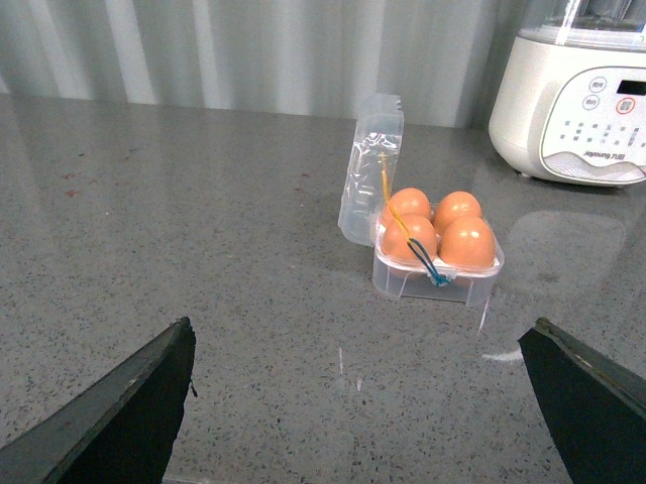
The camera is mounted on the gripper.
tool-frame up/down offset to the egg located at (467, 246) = Down 78 millimeters
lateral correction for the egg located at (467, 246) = Right 99 millimeters
